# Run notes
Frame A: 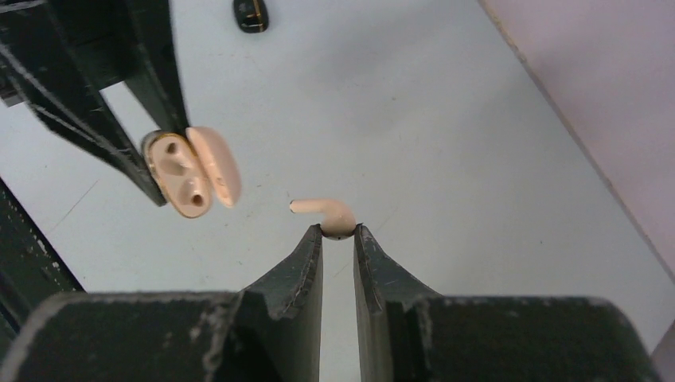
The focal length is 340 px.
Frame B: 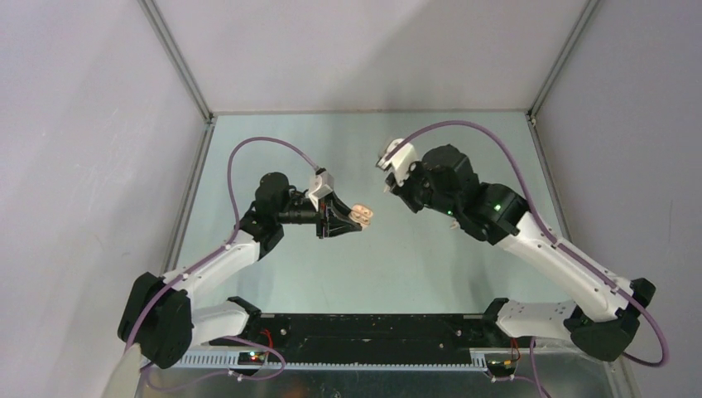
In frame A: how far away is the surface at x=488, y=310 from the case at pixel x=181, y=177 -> 19.2 cm
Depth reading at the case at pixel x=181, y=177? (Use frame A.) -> 19.3 cm
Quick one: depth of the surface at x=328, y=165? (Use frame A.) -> 46.2 cm
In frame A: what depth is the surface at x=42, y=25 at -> 12.6 cm
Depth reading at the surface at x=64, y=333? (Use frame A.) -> 3.2 cm
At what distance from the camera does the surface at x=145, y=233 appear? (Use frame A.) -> 39.1 cm
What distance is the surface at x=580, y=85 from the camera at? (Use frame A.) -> 55.0 cm
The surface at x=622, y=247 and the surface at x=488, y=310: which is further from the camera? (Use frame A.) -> the surface at x=622, y=247
